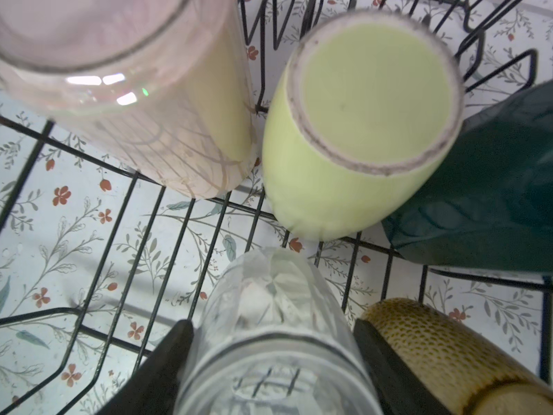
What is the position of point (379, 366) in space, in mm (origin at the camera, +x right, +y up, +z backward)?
(32, -45, -72)

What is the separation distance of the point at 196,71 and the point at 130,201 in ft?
0.561

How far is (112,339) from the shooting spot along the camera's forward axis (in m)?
0.181

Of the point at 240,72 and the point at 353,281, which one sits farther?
the point at 353,281

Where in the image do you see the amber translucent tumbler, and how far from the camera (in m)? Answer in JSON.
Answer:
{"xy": [448, 355], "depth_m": 0.097}

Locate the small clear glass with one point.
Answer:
(268, 280)

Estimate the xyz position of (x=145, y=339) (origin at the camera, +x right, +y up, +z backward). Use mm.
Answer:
(-99, -93, -175)

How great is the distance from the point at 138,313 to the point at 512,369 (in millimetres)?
222

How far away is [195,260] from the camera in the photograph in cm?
19.3

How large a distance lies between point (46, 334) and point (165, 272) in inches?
3.96

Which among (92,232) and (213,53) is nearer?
(213,53)

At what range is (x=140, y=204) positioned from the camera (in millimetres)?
201

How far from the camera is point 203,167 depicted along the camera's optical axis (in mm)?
120

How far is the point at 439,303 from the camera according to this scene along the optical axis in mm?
186

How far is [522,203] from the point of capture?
85 millimetres

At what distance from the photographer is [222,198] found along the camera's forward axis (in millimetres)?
201

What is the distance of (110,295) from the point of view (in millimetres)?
189

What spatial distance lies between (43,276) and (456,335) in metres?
0.287
